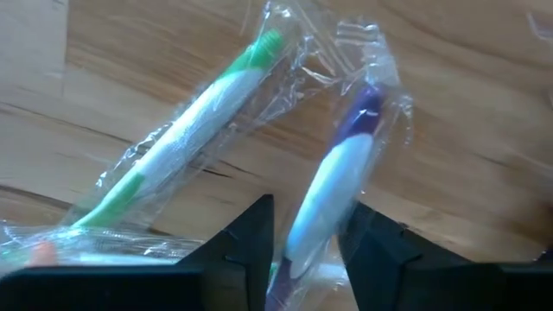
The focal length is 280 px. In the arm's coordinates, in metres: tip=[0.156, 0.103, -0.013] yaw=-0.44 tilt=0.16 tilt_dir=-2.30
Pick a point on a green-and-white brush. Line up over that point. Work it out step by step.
Green-and-white brush: pixel (186, 130)
Spot straight below the gripper: (309, 202)
Gap right in the picture: about -0.041 m
Gap up in the picture: about 0.034 m
Picture right, in the arm's axes = (cos(yaw), sin(yaw)) = (cos(-0.44), sin(-0.44)) = (0.905, -0.426)
Picture up, in the arm's axes = (-sin(yaw), cos(yaw)) = (0.426, 0.905)
Move = gap right * picture right + gap up * picture up = -0.041 * (0.905, -0.426) + 0.034 * (0.426, 0.905) = (-0.023, 0.048) m
Goal = tip + move = (0.156, 0.103) + (-0.023, 0.048) = (0.133, 0.151) m
Length of the move = sqrt((-0.023)^2 + 0.048^2) = 0.053 m
Already lined up (within 0.02 m)? 0.053 >= 0.02, so no
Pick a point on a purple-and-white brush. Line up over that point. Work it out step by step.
Purple-and-white brush: pixel (333, 185)
Spot straight below the gripper: (309, 202)
Gap right in the picture: about 0.006 m
Gap up in the picture: about 0.017 m
Picture right, in the arm's axes = (cos(yaw), sin(yaw)) = (cos(-0.44), sin(-0.44)) = (0.905, -0.426)
Picture up, in the arm's axes = (-sin(yaw), cos(yaw)) = (0.426, 0.905)
Move = gap right * picture right + gap up * picture up = 0.006 * (0.905, -0.426) + 0.017 * (0.426, 0.905) = (0.013, 0.013) m
Goal = tip + move = (0.156, 0.103) + (0.013, 0.013) = (0.169, 0.116) m
Length of the move = sqrt(0.013^2 + 0.013^2) = 0.018 m
Already lined up (within 0.02 m)? 0.018 < 0.02, so yes
